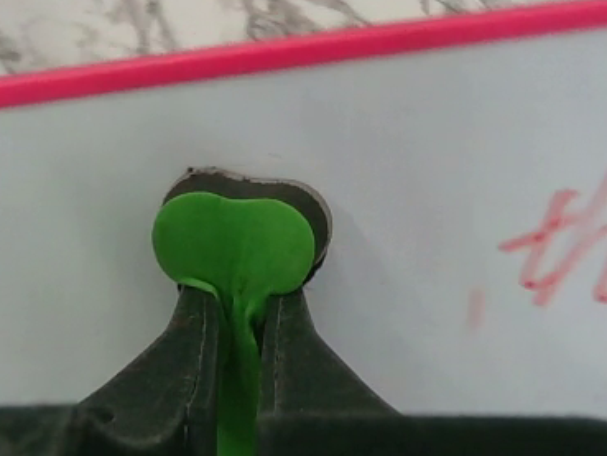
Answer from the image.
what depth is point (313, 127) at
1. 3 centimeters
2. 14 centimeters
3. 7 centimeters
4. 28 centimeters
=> 2. 14 centimeters
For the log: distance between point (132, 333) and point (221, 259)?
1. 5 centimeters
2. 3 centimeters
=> 1. 5 centimeters
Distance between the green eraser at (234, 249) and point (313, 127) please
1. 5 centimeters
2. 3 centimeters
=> 2. 3 centimeters
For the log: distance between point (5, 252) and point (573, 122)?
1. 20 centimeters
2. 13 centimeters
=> 2. 13 centimeters
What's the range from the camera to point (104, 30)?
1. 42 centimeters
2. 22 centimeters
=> 1. 42 centimeters
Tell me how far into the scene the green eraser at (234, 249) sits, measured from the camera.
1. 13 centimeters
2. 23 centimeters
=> 1. 13 centimeters
